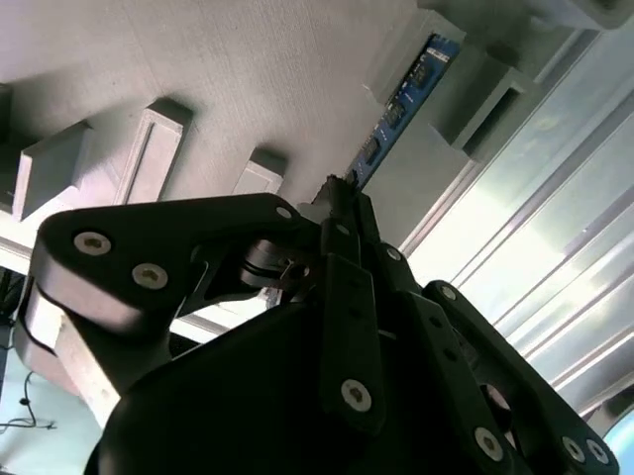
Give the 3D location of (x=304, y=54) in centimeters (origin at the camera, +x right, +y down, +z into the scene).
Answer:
(-0.5, -7.4, 16.0)

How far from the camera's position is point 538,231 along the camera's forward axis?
209 millimetres

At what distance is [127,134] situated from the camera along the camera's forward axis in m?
0.18

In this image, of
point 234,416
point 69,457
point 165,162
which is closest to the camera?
point 234,416

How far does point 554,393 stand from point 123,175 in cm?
18.1

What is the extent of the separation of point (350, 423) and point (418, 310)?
0.04 meters

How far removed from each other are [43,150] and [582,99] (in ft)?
0.75

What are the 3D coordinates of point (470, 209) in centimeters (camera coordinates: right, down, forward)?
(8.0, -1.3, 20.3)

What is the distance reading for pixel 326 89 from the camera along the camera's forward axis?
0.17m

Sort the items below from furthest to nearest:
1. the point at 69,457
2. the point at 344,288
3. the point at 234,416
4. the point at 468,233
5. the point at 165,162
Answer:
the point at 69,457 → the point at 468,233 → the point at 165,162 → the point at 344,288 → the point at 234,416

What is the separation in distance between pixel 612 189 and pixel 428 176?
0.315ft

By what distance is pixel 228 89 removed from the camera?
0.550 ft

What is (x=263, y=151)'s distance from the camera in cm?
18.2

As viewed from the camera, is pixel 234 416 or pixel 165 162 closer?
pixel 234 416

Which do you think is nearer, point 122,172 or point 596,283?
point 122,172

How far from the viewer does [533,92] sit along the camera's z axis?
14.3 centimetres

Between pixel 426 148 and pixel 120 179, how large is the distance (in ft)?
0.48

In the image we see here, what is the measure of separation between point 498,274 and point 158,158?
0.628 ft

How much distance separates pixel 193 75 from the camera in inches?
6.49

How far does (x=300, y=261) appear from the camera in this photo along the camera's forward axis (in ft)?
0.38

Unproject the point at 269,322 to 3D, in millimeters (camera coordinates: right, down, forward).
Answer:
(-10, 18, 83)

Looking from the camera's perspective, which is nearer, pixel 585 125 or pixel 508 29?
pixel 508 29

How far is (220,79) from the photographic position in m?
0.17
